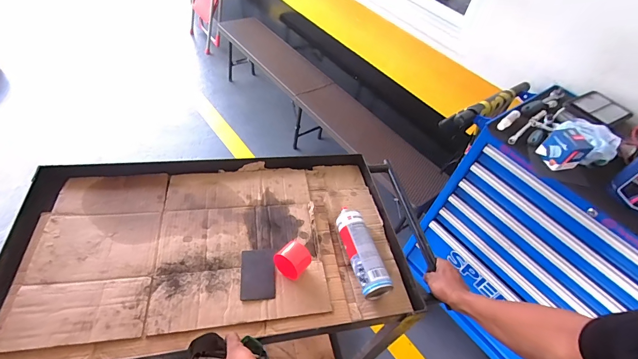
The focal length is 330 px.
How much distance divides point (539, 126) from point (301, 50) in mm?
1906

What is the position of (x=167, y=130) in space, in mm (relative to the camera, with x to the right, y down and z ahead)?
(-915, -295, 2007)

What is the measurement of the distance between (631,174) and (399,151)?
3.267ft

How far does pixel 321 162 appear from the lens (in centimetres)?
94.6

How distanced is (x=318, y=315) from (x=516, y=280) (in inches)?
31.07

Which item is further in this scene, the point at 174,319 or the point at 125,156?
the point at 125,156

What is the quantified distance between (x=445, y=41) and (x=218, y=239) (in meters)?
1.29

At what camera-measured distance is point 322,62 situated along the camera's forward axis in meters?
2.32

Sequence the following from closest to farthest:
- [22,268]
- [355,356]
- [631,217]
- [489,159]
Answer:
[22,268] < [631,217] < [489,159] < [355,356]

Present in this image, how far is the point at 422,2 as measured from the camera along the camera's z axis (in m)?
1.48

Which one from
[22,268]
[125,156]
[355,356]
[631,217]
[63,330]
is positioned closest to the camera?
[63,330]

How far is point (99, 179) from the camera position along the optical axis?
797mm

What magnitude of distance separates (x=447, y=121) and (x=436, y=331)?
93.8 centimetres

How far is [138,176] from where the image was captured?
82.7 cm

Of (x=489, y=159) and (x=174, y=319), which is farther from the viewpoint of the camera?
(x=489, y=159)

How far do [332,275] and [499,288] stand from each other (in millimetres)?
733

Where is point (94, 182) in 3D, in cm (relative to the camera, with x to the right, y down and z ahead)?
(-53.3, 0.7, 79.0)

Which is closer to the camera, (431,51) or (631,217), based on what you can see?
(631,217)

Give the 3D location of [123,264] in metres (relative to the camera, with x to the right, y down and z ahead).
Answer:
(-0.401, 0.175, 0.682)

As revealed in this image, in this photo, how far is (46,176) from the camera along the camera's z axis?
0.75 meters

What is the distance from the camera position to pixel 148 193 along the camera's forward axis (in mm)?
801

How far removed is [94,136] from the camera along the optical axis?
1.98m

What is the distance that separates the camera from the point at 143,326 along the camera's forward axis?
60.7cm
